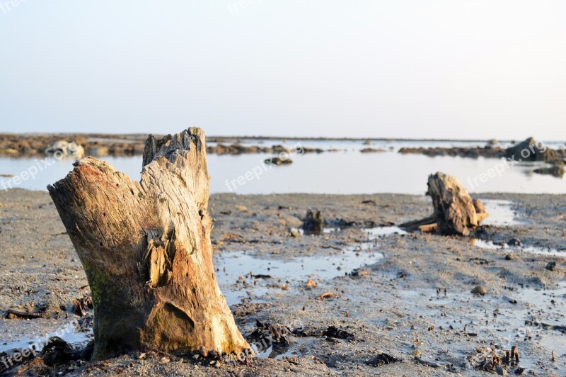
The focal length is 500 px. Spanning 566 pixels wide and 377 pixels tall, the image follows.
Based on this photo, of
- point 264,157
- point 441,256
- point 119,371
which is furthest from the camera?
point 264,157

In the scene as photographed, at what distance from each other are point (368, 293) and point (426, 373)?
3318 mm

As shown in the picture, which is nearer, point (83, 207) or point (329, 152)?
point (83, 207)

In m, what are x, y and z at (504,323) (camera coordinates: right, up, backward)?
(3.21, -1.95, -7.25)

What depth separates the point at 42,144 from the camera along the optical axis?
60.1 metres

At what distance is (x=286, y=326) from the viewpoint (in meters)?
6.84

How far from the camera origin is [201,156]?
614 centimetres

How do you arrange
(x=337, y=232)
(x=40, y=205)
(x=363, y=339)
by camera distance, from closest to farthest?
(x=363, y=339), (x=337, y=232), (x=40, y=205)

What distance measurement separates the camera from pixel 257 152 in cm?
6494

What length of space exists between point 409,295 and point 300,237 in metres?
5.40

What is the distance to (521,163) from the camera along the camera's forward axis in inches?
2003

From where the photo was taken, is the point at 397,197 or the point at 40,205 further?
the point at 397,197

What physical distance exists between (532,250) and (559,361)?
715 centimetres

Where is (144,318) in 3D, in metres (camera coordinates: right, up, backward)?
(-1.39, -1.30, -5.03)

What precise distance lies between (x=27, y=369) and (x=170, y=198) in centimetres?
226

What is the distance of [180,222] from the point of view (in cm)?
524

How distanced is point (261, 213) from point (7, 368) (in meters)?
12.0

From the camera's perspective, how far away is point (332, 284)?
9328 mm

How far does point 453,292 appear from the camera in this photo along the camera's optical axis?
29.2 feet

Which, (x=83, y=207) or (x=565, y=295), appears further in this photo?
(x=565, y=295)

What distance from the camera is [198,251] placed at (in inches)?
209

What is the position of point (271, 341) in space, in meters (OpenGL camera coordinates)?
(-0.15, -1.92, -6.32)

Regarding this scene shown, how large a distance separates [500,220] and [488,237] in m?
3.45
